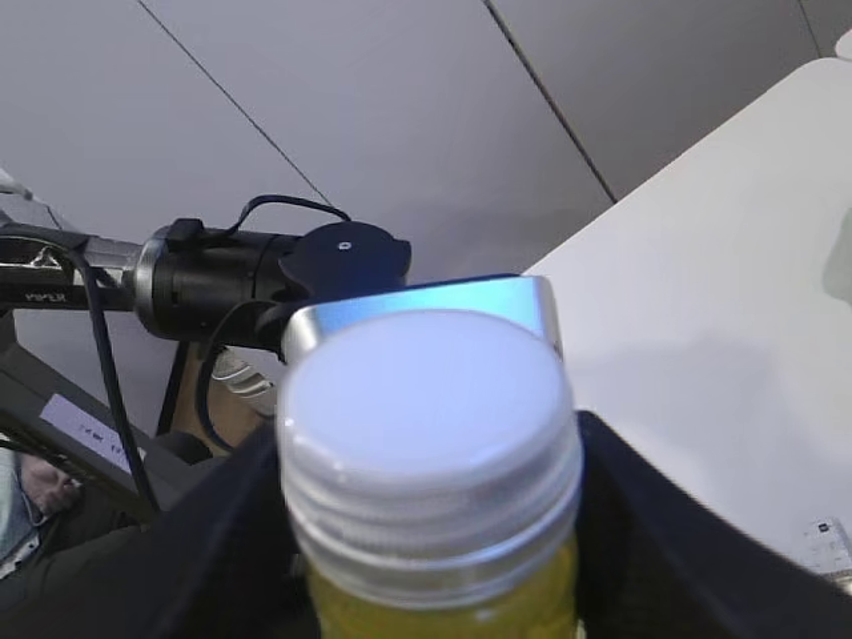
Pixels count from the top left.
Operator: Any idea how wide the white cap @ (430, 449) is (mm)? Leave out the unit.
Robot: 39
Operator: What's the camera's distance to the white cap @ (430, 449) (mm)? Leave out the unit.
Robot: 79
